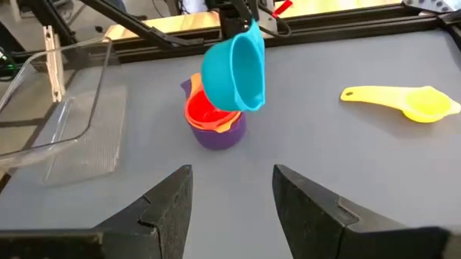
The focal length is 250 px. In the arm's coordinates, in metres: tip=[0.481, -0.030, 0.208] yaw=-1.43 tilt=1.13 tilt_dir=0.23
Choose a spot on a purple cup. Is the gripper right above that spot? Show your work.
Purple cup: at (215, 140)
Going straight down, the gripper lands: below the picture
Gap right in the picture: about -0.039 m
Gap up in the picture: about 0.170 m
Picture right, in the arm's axes = (cos(yaw), sin(yaw)) = (cos(-1.43), sin(-1.43)) = (0.140, -0.990)
Picture up, in the arm's axes = (-sin(yaw), cos(yaw)) = (0.990, 0.140)
Move = gap right * picture right + gap up * picture up = -0.039 * (0.140, -0.990) + 0.170 * (0.990, 0.140) = (0.163, 0.062) m
Target = tip + move = (0.481, -0.030) + (0.163, 0.062) = (0.644, 0.032) m
Length of the move = sqrt(0.163^2 + 0.062^2) = 0.174 m
Lined up (within 0.02 m)? 0.174 >= 0.02, so no
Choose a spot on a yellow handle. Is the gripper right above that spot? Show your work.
Yellow handle: at (383, 95)
Going straight down, the gripper lands: below the picture
Gap right in the picture: about 0.200 m
Gap up in the picture: about 0.219 m
Picture right, in the arm's axes = (cos(yaw), sin(yaw)) = (cos(-1.43), sin(-1.43)) = (0.140, -0.990)
Picture up, in the arm's axes = (-sin(yaw), cos(yaw)) = (0.990, 0.140)
Move = gap right * picture right + gap up * picture up = 0.200 * (0.140, -0.990) + 0.219 * (0.990, 0.140) = (0.245, -0.167) m
Target = tip + move = (0.481, -0.030) + (0.245, -0.167) = (0.726, -0.197) m
Length of the move = sqrt(0.245^2 + (-0.167)^2) = 0.297 m
Lined up (within 0.02 m)? 0.297 >= 0.02, so no
